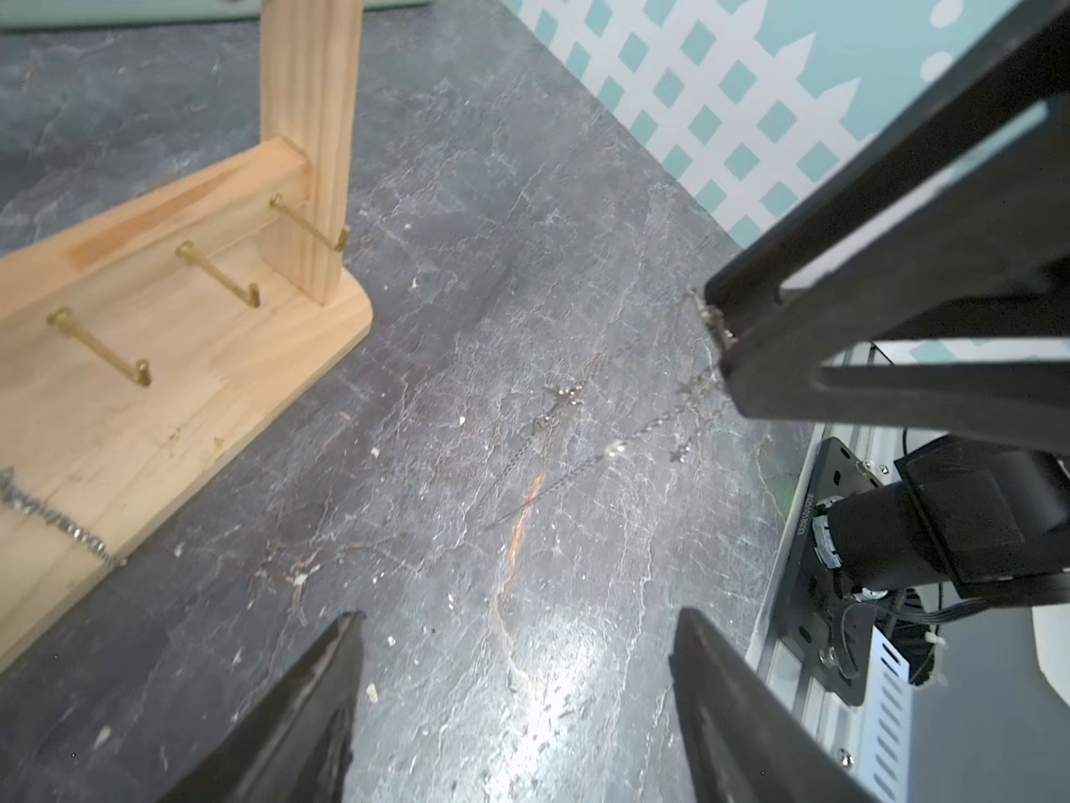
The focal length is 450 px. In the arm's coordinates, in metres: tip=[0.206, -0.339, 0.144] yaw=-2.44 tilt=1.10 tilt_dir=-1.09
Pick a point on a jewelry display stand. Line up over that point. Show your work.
Jewelry display stand: at (95, 341)
Spot straight below the gripper: (401, 675)
Gap right in the image: about -0.117 m
Gap up in the image: about 0.074 m
Image right, in the arm's axes = (cos(yaw), sin(yaw)) = (cos(-2.44), sin(-2.44)) = (-0.764, -0.645)
Image up, in the arm's axes = (-sin(yaw), cos(yaw)) = (0.645, -0.764)
Move = gap right * image right + gap up * image up = -0.117 * (-0.764, -0.645) + 0.074 * (0.645, -0.764) = (0.137, 0.019) m
Goal = tip + move = (0.206, -0.339) + (0.137, 0.019) = (0.343, -0.320) m
Distance to move = sqrt(0.137^2 + 0.019^2) = 0.138 m
Already lined up (within 0.02 m)? 0.138 >= 0.02, so no
